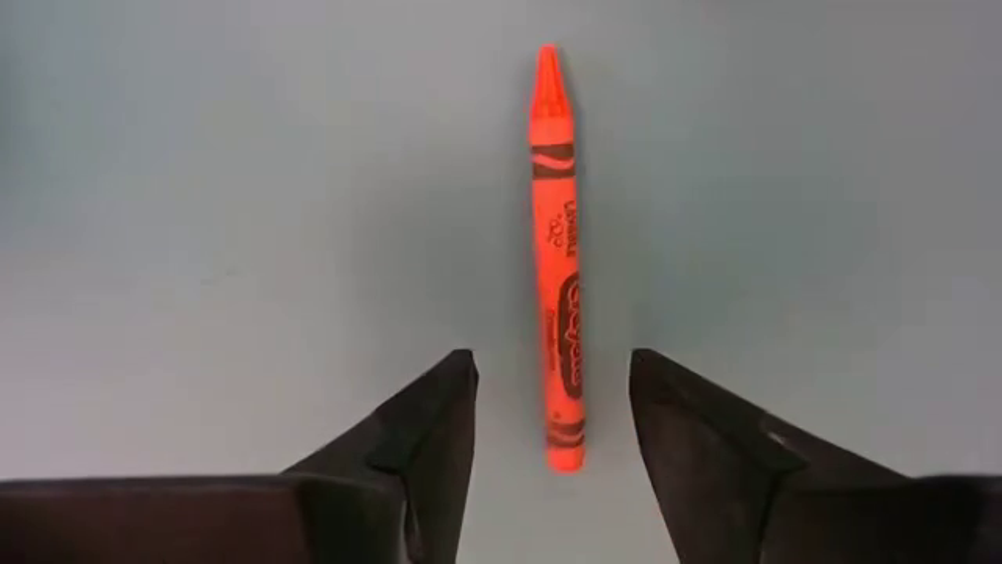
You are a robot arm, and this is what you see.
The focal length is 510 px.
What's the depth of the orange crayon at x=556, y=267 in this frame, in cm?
10 centimeters

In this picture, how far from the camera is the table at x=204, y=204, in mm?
112 millimeters

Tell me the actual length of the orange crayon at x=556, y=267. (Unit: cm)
9 centimeters

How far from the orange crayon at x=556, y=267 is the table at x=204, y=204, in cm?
8 centimeters

